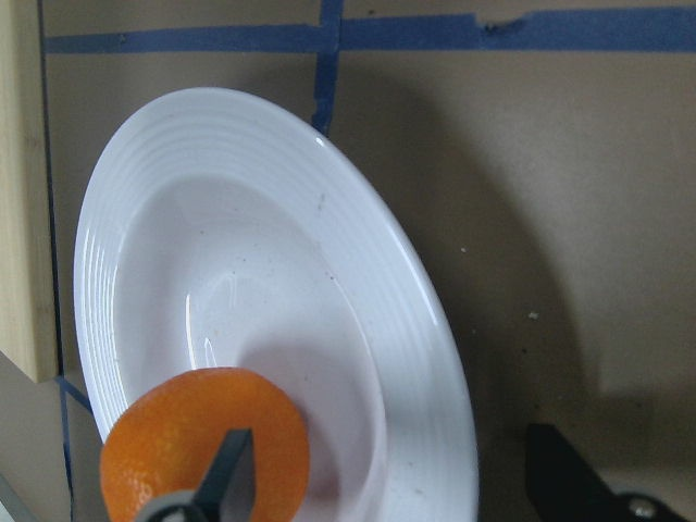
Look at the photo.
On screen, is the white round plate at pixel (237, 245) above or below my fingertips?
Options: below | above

above

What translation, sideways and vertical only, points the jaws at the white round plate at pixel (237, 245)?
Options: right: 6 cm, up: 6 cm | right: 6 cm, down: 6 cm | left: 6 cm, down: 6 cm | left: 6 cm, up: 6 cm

left: 6 cm, up: 6 cm

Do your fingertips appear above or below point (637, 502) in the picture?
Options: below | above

above

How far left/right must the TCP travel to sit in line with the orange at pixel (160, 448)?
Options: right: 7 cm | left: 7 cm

left: 7 cm

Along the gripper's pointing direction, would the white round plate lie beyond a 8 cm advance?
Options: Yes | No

No

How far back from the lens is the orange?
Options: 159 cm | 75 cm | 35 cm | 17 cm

17 cm

